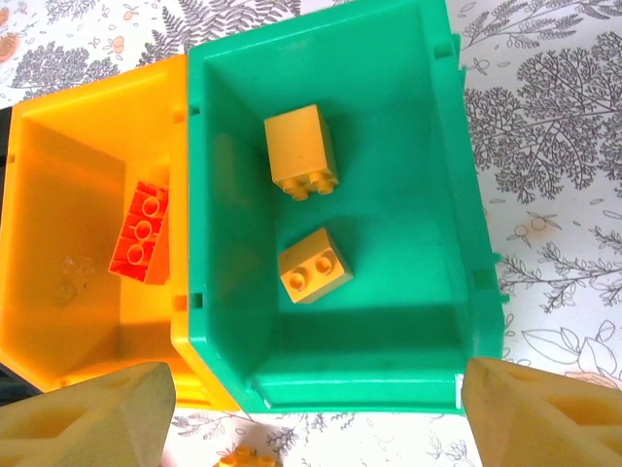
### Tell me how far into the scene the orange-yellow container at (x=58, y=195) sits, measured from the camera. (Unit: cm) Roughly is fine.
about 23 centimetres

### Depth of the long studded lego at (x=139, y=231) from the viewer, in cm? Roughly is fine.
about 25 centimetres

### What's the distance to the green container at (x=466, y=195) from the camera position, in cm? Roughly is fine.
about 14 centimetres

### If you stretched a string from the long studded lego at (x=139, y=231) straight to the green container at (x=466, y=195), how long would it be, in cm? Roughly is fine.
about 20 centimetres

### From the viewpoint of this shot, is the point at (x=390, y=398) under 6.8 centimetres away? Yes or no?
no

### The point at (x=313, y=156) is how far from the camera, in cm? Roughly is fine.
about 20 centimetres

